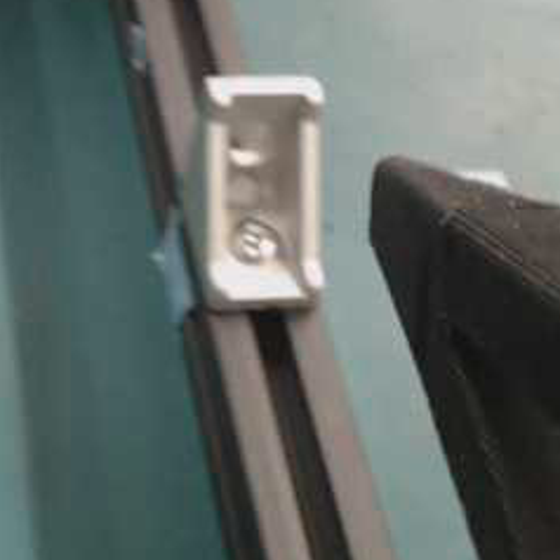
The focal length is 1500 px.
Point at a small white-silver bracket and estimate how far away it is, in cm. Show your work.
Location: (252, 187)
Edges: (252, 76), (252, 309)
Size in pixels = 309 − 76 = 233 px
Real size ≈ 3.8 cm
Depth = focal length × real size / size in pixels = 1500 × 3.8 / 233 = 24.5 cm
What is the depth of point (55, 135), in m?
0.322
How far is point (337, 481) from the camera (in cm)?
22.5
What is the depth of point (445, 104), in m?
0.343
